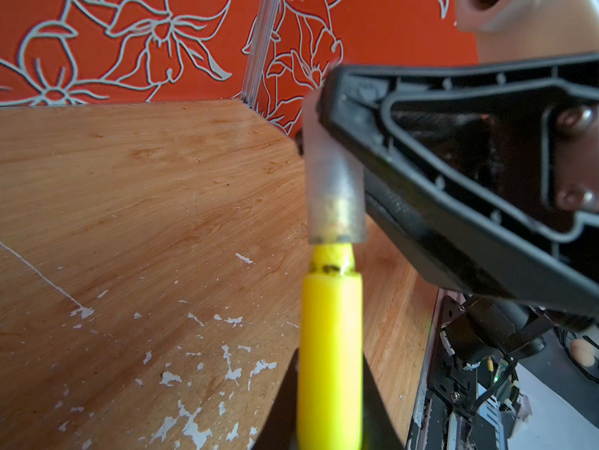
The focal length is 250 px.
<question>ok so the spot at pixel (x=57, y=19) and the spot at pixel (x=268, y=59), which one is further away from the camera in this shot</question>
<answer>the spot at pixel (x=268, y=59)</answer>
<question>Check if the spot at pixel (x=581, y=163) is closer to camera than the spot at pixel (x=180, y=273). (yes/no)</question>
<answer>yes</answer>
<question>Depth-wise, which is further back, the spot at pixel (x=194, y=200) or the spot at pixel (x=529, y=354)?</question>
<answer>the spot at pixel (x=194, y=200)</answer>
<question>Give me the depth of the spot at pixel (x=564, y=66). Use centimeters.</question>
<answer>6.2 centimeters</answer>
